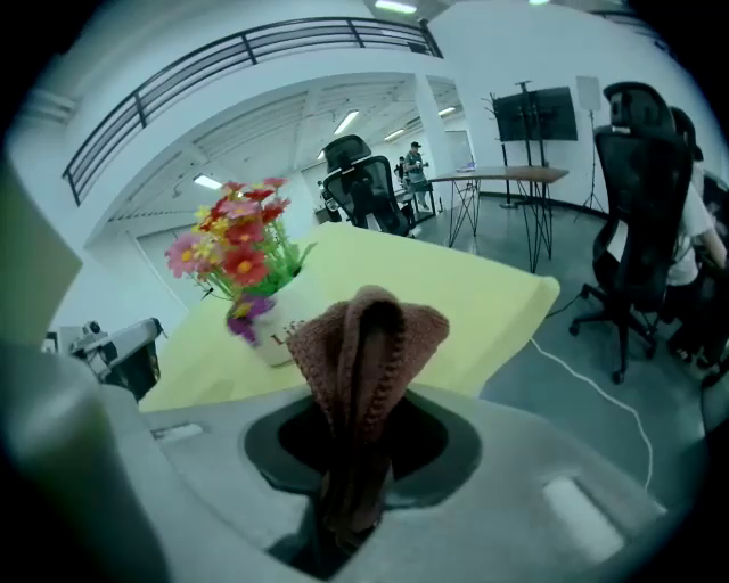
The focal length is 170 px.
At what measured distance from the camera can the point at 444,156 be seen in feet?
7.409

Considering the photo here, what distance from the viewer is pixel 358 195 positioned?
1.143 m

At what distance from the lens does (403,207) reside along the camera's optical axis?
1.323 meters

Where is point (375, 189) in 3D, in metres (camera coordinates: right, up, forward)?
(0.063, 0.725, 1.092)

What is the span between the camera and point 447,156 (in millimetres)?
2251

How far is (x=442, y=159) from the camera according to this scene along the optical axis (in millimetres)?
2298

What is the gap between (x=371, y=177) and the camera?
3.345 feet

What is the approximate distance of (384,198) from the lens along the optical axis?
114.9 centimetres

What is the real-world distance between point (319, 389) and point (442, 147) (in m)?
3.459

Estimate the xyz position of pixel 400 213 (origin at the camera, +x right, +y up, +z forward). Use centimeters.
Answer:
(26.4, 62.3, 125.3)

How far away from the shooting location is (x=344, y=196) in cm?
117.8

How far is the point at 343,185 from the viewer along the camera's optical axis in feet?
3.583

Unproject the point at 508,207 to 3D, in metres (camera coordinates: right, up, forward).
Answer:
(2.245, 1.357, 2.092)
